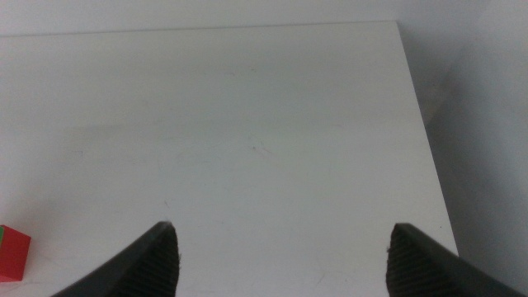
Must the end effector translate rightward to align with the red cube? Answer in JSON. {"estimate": false}
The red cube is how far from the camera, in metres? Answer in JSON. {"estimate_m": 0.416}
